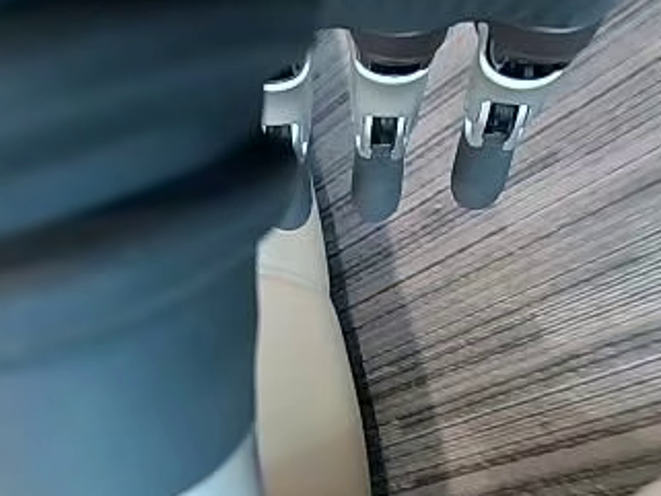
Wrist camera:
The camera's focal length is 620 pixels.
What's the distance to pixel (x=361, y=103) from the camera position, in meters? The camera is 0.165 m from pixel (x=361, y=103).
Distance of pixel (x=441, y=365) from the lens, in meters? 0.508 m or so.
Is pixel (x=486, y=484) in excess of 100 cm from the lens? No.
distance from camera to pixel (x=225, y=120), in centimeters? Estimated at 6.1 cm.
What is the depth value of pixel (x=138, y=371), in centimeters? Maybe 6.1 cm.
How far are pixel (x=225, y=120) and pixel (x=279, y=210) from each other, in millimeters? About 12 mm, straight-line.
